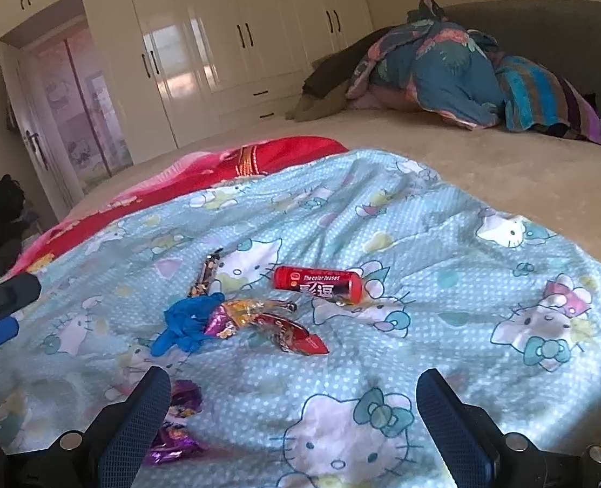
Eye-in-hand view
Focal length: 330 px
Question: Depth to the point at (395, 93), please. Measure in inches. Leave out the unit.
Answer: 50.3

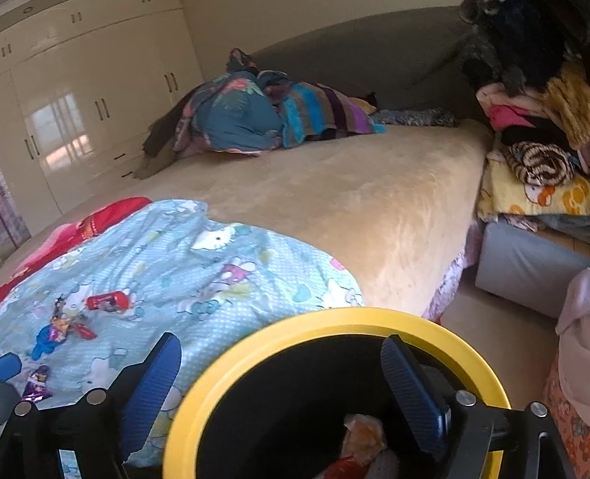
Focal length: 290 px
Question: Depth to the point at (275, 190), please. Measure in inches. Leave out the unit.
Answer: 28.3

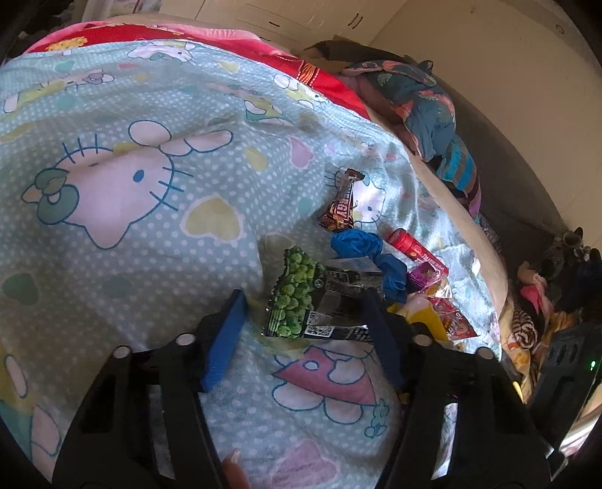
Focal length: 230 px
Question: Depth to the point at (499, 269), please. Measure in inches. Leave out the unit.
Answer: 30.1

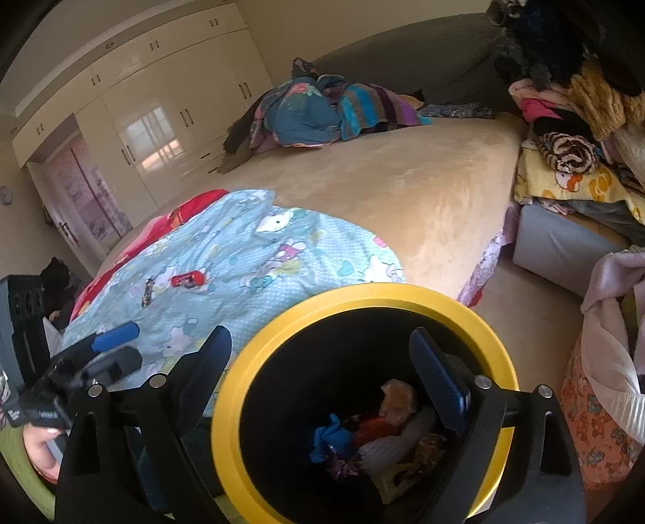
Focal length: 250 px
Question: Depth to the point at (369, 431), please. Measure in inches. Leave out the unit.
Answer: 11.2

